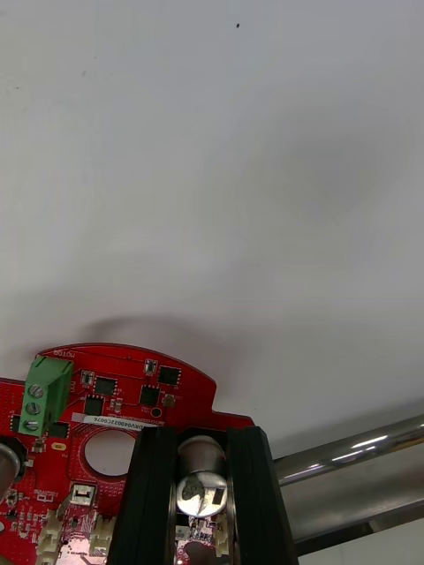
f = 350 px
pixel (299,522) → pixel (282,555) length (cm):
9.4
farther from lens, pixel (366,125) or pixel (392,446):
pixel (392,446)
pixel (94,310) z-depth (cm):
12.1
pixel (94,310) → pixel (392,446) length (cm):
14.6
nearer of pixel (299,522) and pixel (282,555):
pixel (282,555)
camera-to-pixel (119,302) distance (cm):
12.2
